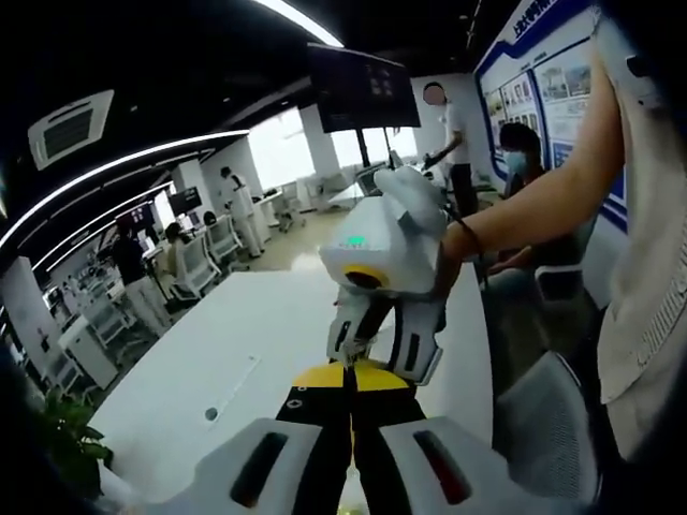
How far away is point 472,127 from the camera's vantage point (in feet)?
11.106

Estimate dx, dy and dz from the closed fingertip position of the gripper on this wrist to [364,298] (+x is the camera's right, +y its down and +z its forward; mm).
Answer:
(16, -17, 56)

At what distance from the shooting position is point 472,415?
0.289 meters

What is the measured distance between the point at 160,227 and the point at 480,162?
821.5cm

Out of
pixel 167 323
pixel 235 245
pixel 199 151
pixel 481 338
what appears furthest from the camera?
pixel 199 151

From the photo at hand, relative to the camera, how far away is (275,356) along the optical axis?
557 mm

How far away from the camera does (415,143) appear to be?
13.007 ft

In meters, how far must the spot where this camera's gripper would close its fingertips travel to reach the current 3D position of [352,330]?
0.054

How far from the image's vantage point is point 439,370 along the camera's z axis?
407 mm

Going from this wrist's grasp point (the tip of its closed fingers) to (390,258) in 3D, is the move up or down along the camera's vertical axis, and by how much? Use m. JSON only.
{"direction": "up", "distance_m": 0.050}

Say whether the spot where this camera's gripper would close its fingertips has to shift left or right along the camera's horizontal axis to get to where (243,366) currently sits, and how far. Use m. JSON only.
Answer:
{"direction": "left", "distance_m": 0.293}

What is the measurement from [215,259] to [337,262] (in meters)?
3.228

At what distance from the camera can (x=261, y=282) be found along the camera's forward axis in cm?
98.9

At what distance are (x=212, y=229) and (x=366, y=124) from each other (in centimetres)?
277.1

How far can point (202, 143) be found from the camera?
4561mm

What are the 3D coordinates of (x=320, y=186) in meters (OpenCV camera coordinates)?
(-0.623, -1.609, 4.933)

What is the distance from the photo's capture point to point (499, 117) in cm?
246.9

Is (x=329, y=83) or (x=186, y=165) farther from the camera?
(x=186, y=165)

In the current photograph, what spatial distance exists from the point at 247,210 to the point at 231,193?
0.394 meters

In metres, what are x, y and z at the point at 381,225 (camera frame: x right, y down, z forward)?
(0.019, -0.018, 0.127)

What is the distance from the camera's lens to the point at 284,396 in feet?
1.422

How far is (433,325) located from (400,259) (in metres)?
0.067

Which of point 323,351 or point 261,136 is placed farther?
point 261,136

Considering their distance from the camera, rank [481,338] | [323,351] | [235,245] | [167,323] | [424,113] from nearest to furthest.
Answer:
[481,338], [323,351], [167,323], [235,245], [424,113]

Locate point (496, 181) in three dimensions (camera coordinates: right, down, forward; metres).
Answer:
(2.896, -1.476, 3.572)

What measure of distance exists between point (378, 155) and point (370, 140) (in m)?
0.369
